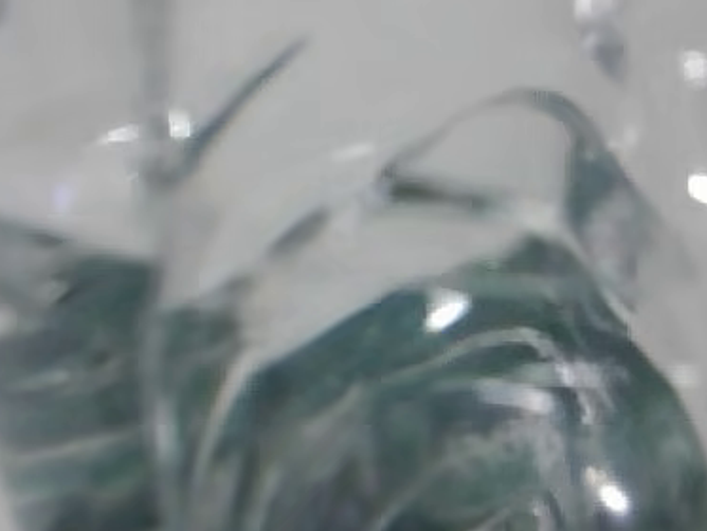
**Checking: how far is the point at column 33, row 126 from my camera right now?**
approximately 316 mm

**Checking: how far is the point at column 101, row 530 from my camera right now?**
approximately 88 mm

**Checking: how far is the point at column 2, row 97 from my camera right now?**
approximately 315 mm

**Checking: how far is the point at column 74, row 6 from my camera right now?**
approximately 316 mm

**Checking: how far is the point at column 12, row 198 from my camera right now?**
approximately 315 mm

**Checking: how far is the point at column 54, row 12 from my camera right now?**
approximately 315 mm

